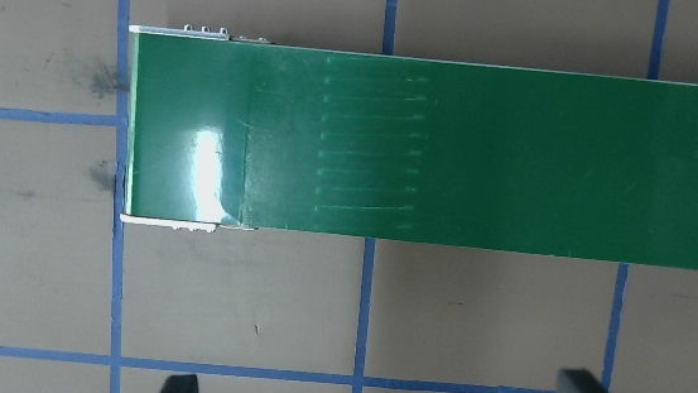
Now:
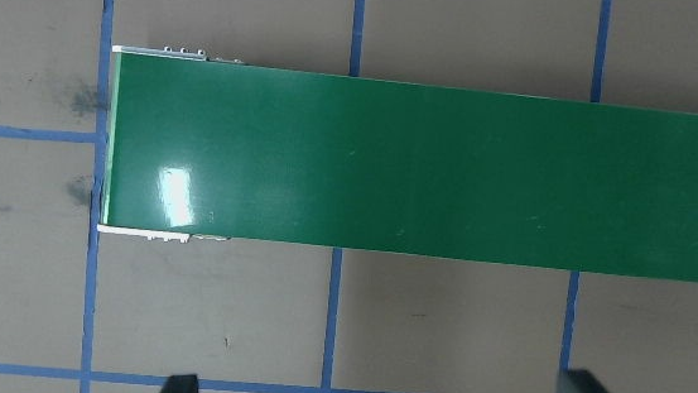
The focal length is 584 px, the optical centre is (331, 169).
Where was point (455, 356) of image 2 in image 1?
[493, 346]
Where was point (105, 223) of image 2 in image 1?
[129, 213]
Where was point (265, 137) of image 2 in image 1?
[293, 122]
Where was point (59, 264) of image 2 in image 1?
[85, 251]
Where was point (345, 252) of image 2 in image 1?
[377, 240]
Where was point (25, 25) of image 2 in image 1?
[40, 3]
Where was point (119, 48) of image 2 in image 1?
[137, 28]
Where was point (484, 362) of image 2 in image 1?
[524, 352]
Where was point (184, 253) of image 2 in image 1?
[212, 240]
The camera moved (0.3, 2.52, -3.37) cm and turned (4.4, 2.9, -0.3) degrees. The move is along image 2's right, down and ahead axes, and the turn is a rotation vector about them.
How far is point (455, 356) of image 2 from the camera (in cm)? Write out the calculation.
Match in image 1: (493, 346)
Lens distortion: small
With the camera's turn undone = (493, 346) rotated by (-4.4, -2.9, 0.3) degrees = (464, 394)
Shift in y = 394 − 356 = 38 px
Pixels from centre = 394 − 169 = 225 px
Depth = (focal length × move down − pixels from centre × move ahead) ÷ shift = (584 × 2.52 − 225 × (-3.37)) ÷ 38 = (1471.68 − (-758.25)) ÷ 38 = 2229.93 ÷ 38 = 58.7 cm
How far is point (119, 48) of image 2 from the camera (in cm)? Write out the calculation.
Match in image 1: (137, 28)
Lens distortion: small
With the camera's turn undone = (137, 28) rotated by (-4.4, -2.9, 0.3) degrees = (108, 71)
Shift in y = 71 − 48 = 23 px
Pixels from centre = 71 − 169 = -98 px
Depth = (focal length × move down − pixels from centre × move ahead) ÷ shift = (584 × 2.52 − (-98) × (-3.37)) ÷ 23 = (1471.68 − 330.26) ÷ 23 = 1141.42 ÷ 23 = 49.6 cm
